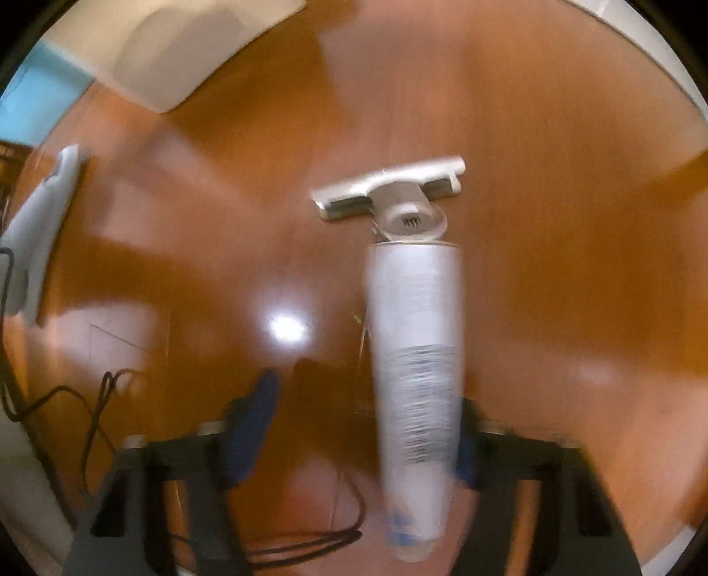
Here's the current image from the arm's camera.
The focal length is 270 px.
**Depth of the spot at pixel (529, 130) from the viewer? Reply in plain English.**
The spot at pixel (529, 130) appears at a camera distance of 11.6cm.

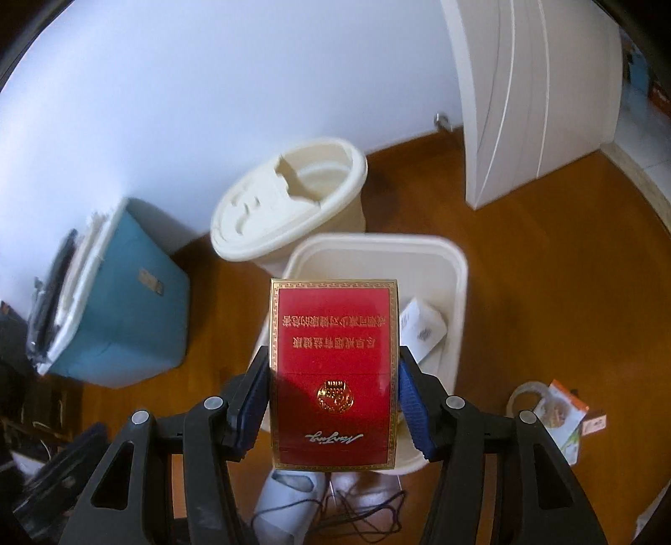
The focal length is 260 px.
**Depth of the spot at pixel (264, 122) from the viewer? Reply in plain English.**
The spot at pixel (264, 122) appears at a camera distance of 54.3cm.

